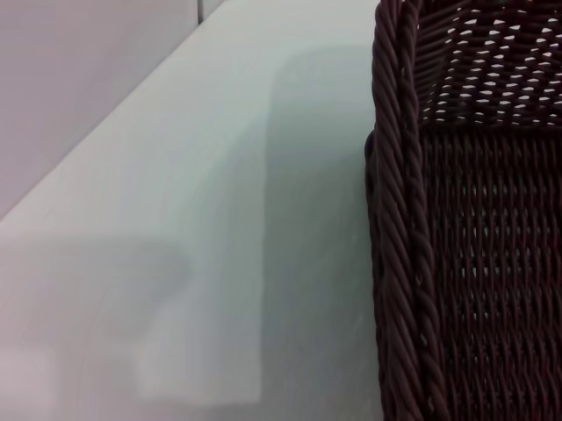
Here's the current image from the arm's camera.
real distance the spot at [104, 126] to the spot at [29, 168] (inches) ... 1.9
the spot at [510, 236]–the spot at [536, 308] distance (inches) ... 1.5
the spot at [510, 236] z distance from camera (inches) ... 11.4
